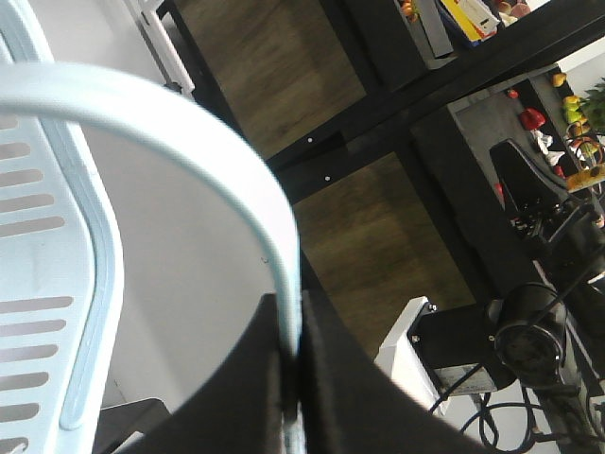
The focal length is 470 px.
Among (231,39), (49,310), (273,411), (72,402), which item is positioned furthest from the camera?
(231,39)

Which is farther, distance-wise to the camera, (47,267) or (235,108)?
(235,108)

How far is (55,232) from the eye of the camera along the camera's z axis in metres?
0.274

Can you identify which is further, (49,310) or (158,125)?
(49,310)

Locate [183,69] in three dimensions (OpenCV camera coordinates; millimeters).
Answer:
(-331, -433, 1442)

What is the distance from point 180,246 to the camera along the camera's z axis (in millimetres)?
1299

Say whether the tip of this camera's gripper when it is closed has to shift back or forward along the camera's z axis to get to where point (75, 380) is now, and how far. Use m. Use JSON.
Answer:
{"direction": "forward", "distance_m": 0.119}

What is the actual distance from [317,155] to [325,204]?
5.55 inches

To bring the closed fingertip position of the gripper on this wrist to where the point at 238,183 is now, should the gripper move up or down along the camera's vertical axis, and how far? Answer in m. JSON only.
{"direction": "up", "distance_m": 0.035}

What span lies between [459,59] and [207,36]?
72.7 cm

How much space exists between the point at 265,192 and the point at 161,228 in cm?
124.1

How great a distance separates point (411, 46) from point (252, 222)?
1.055 meters

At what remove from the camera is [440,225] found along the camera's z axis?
3.539 feet

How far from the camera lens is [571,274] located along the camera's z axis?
436mm

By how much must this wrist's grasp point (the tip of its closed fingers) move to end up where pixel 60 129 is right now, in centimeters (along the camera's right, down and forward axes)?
(-12.1, -7.2, 12.5)

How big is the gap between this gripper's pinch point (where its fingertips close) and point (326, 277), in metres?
1.179

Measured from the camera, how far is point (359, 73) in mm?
1135

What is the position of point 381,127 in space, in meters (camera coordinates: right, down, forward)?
(0.222, -0.203, 1.146)

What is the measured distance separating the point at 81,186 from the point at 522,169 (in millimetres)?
379

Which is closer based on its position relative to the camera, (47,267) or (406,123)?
(47,267)

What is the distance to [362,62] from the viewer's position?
44.22 inches

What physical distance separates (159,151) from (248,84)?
4.303ft

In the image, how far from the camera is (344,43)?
1.134m

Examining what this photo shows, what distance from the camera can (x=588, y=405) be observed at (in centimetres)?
38.3

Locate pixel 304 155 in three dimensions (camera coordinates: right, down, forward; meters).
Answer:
(0.038, -0.152, 1.309)

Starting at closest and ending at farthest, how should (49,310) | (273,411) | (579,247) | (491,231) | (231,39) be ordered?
(273,411) → (49,310) → (579,247) → (491,231) → (231,39)

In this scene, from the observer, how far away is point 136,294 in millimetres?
1169
